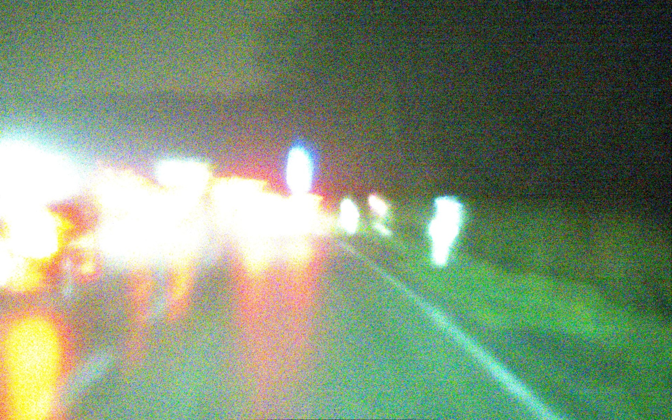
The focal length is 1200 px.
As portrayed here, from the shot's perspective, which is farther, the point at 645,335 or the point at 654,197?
the point at 654,197

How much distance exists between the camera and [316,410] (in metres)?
8.52

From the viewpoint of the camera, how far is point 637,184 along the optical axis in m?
19.2

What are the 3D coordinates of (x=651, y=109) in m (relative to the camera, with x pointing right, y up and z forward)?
(6.42, 1.94, 24.22)

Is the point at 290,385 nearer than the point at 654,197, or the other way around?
the point at 290,385

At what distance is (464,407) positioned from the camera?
8.50 metres

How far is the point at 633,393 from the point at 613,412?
0.78 metres

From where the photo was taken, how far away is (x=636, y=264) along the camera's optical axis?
19.0 meters

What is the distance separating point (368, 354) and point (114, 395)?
9.55 ft

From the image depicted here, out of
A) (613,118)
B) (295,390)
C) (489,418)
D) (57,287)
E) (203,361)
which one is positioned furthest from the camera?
(613,118)

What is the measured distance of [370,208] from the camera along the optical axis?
4317 centimetres

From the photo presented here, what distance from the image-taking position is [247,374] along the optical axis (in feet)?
33.1

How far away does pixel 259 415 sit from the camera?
7.95 meters

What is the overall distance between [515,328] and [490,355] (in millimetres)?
1994

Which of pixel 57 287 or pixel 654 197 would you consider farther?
pixel 654 197

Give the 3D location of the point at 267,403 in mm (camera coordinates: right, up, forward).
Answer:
(-477, -1403, 8573)

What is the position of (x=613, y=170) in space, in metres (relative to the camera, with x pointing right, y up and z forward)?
(5.52, 0.69, 23.66)

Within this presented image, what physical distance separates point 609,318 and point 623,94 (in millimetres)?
12909

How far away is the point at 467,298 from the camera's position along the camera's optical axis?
17006 millimetres

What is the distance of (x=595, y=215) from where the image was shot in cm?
2331

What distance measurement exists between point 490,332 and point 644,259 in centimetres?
652

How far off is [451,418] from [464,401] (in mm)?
744

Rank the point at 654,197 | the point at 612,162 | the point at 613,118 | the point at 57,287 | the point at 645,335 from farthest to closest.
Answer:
1. the point at 613,118
2. the point at 612,162
3. the point at 654,197
4. the point at 57,287
5. the point at 645,335
